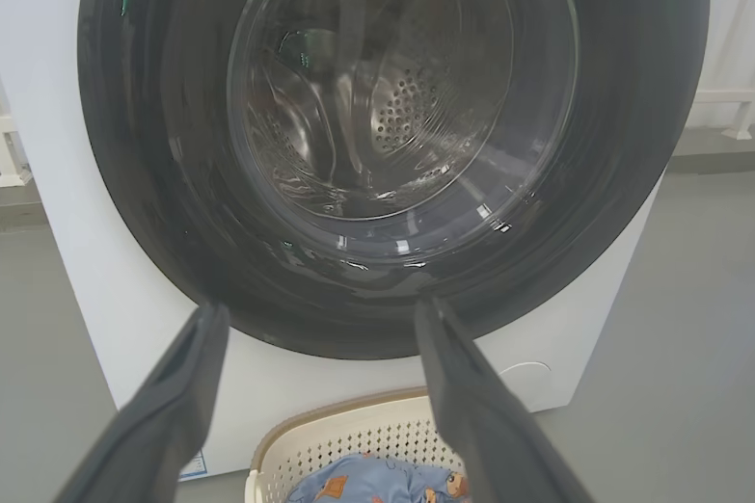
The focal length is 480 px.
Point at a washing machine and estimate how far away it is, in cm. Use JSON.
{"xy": [350, 119], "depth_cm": 45.0}
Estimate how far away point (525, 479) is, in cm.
8.1
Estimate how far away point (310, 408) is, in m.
0.539
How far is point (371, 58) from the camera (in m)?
0.423
